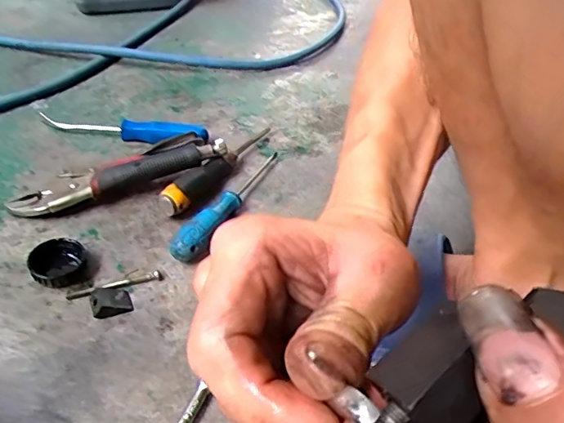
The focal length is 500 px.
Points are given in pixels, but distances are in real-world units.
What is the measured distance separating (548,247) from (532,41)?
0.531 feet

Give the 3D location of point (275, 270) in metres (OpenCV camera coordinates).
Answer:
(-0.002, 0.020, 0.169)

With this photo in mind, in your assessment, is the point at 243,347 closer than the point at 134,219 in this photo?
Yes

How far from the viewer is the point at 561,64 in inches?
6.68

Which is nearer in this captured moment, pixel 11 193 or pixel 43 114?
pixel 11 193

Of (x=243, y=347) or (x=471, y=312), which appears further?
(x=243, y=347)

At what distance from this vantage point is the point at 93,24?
838 millimetres

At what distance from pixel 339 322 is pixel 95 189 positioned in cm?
38.5

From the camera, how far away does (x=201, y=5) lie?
3.137 feet

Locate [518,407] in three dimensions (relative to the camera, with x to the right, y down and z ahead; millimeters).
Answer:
(48, 40, 101)

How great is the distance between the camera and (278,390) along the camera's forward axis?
14.5 centimetres

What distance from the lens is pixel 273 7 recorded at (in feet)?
3.427

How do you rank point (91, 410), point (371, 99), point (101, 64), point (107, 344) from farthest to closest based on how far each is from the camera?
point (101, 64)
point (107, 344)
point (91, 410)
point (371, 99)

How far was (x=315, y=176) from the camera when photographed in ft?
1.897

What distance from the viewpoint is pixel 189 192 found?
0.493 m

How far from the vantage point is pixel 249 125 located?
25.56 inches

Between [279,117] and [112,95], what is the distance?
0.225 m

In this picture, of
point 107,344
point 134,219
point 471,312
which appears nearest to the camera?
point 471,312

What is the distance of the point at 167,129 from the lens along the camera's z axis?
1.907 ft

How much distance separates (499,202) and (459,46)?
4.38 inches

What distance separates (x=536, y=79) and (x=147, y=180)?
0.406 meters

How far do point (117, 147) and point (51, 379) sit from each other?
0.294m

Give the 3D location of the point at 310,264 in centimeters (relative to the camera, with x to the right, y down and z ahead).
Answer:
(1.0, 1.9, 17.7)
